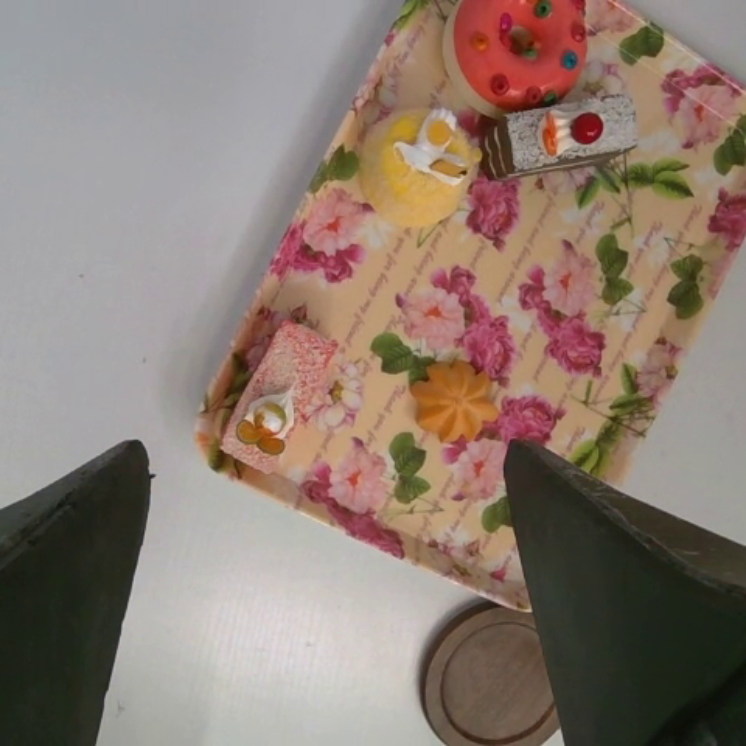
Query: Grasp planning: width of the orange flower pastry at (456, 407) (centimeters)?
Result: 4
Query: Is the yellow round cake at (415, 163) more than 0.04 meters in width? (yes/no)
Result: Yes.
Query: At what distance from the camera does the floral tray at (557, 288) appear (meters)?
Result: 0.35
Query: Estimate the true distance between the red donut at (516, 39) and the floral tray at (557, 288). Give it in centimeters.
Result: 12
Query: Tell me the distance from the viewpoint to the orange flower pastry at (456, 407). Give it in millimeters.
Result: 336
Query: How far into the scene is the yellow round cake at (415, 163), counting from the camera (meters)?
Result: 0.30
